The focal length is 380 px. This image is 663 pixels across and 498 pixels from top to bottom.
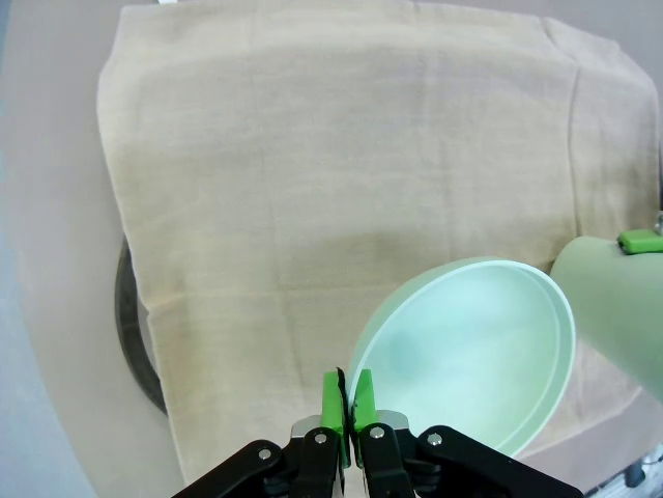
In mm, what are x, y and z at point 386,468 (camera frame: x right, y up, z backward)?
(16, -55, -86)

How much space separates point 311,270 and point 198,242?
2.78 inches

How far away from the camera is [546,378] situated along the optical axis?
0.163 meters

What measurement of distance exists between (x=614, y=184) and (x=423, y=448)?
1.075ft

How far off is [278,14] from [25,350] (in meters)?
0.293

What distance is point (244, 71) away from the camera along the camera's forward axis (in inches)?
7.99

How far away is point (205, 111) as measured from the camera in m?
0.202

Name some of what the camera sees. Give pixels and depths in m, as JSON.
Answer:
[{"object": "pale green bowl", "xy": [470, 353], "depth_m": 0.166}]

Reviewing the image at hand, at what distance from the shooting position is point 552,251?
0.265 meters

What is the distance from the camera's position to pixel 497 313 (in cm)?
16.0

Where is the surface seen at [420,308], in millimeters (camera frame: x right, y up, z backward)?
(40, -22, -158)

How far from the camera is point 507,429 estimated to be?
0.536 ft

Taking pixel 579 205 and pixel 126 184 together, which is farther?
pixel 579 205

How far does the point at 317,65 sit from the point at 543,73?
0.615ft

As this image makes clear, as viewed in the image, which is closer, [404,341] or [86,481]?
[404,341]

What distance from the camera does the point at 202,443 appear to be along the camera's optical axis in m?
0.237

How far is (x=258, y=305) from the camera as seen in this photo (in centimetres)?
22.7
